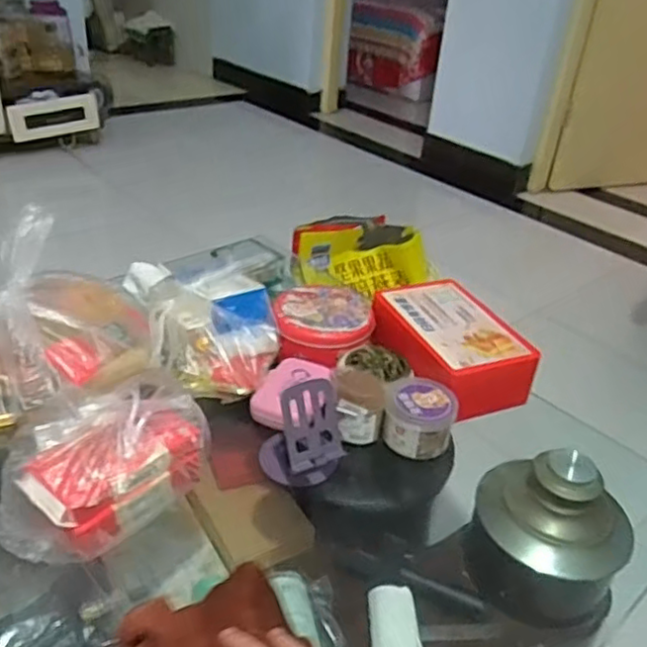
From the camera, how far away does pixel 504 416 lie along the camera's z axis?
4.698 feet

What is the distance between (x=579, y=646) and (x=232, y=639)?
1.555ft

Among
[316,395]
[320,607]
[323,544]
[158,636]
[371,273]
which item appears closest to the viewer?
[158,636]

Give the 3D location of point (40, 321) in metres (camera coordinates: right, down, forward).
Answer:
(-0.297, -0.003, 0.691)

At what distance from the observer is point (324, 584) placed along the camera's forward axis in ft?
2.500

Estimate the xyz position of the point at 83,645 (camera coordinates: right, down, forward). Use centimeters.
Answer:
(-24.8, 33.2, 68.1)

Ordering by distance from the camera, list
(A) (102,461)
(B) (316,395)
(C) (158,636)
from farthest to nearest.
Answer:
1. (B) (316,395)
2. (A) (102,461)
3. (C) (158,636)

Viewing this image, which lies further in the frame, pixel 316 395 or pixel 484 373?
pixel 484 373

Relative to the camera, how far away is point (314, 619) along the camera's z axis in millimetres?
714

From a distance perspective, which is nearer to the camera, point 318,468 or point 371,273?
point 318,468

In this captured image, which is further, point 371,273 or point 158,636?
point 371,273

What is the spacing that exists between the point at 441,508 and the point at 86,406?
3.160 feet

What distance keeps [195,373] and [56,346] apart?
16.3cm

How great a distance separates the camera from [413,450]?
2.363 ft

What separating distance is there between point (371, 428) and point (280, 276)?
392mm

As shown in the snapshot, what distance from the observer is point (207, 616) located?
0.516 meters

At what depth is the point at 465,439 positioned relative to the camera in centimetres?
147.6

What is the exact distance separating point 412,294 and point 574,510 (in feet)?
1.092

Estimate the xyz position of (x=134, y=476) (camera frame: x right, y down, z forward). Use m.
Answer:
(-0.166, 0.134, 0.577)

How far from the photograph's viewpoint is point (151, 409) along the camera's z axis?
0.630 meters

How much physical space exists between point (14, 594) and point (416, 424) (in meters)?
0.608

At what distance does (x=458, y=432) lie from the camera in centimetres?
146.9

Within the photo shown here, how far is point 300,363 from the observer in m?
0.800
